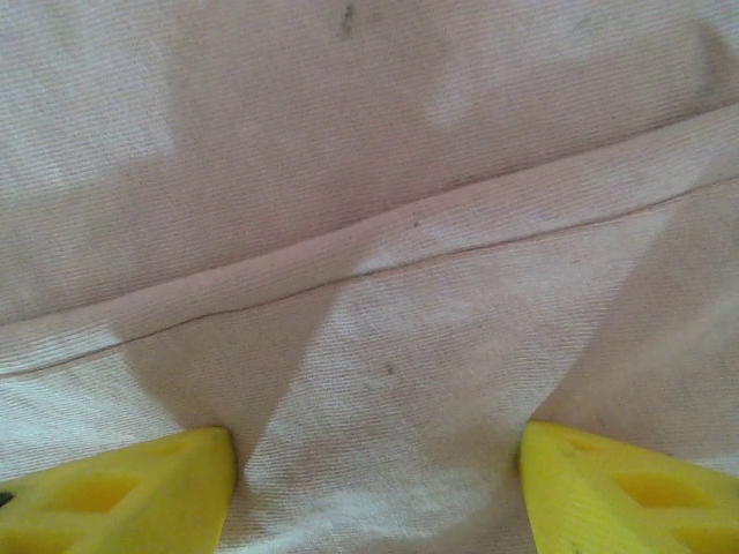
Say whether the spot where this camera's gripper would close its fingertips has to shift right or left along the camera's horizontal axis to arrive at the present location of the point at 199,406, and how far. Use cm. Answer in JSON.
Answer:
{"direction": "left", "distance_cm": 3.4}

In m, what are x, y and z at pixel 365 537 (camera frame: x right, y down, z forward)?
(-0.002, 0.057, 0.096)

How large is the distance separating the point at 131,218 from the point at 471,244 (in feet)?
0.192

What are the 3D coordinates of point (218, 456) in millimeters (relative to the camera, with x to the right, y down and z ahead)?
(-29, 35, 85)

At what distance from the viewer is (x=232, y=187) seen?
0.247ft

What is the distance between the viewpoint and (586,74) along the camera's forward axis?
71 mm

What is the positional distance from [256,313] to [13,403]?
0.050 meters

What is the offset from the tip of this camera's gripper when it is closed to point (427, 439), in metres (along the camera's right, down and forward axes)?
(0.010, -0.002, -0.004)

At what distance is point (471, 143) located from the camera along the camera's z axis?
74 mm

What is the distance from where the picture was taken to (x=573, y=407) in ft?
0.288

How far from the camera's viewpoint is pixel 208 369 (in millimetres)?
84

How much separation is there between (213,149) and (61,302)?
40 millimetres

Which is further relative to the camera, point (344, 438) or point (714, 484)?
point (344, 438)

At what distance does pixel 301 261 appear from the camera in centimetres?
7.9

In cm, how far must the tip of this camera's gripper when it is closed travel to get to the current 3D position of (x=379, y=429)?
0.7

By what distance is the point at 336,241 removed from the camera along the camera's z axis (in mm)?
78

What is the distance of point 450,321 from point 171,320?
51mm

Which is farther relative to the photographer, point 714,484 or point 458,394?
point 458,394

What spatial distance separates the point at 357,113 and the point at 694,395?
3.28 inches

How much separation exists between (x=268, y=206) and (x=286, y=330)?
23 mm

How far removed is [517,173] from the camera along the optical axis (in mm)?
75

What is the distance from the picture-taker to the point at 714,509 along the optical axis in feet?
0.196

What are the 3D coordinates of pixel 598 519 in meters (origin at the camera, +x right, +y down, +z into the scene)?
(0.031, 0.035, 0.063)
